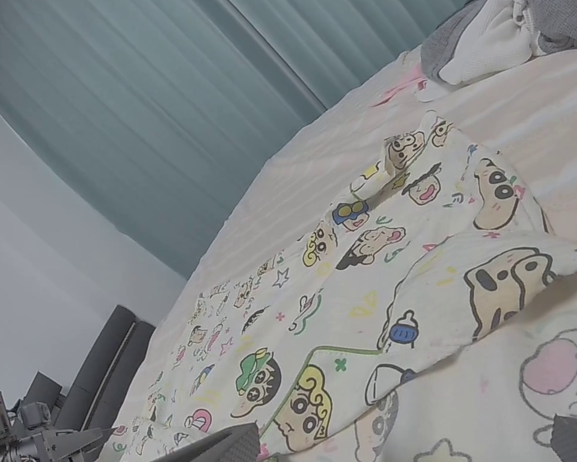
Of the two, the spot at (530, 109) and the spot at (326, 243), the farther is the spot at (326, 243).
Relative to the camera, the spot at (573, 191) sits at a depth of 0.121 metres.
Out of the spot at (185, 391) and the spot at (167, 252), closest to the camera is the spot at (185, 391).
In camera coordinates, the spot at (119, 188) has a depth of 2.093 metres.
